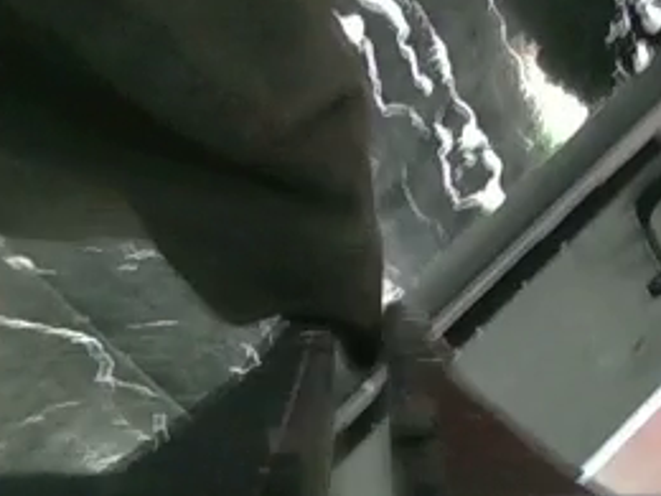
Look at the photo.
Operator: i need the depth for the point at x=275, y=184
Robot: Roughly 14.1 centimetres from the viewpoint.
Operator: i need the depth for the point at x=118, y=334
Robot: Roughly 32.9 centimetres from the viewpoint.
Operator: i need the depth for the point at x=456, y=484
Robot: Roughly 7.9 centimetres from the viewpoint.
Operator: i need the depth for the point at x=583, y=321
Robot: Roughly 43.6 centimetres from the viewpoint.
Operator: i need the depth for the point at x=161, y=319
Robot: Roughly 33.5 centimetres from the viewpoint.
